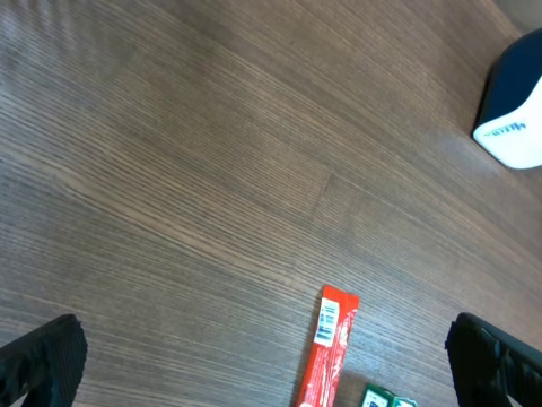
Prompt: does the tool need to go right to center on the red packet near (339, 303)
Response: yep

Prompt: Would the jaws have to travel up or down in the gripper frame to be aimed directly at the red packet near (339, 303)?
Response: down

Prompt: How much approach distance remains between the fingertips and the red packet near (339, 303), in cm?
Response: approx. 15.1 cm

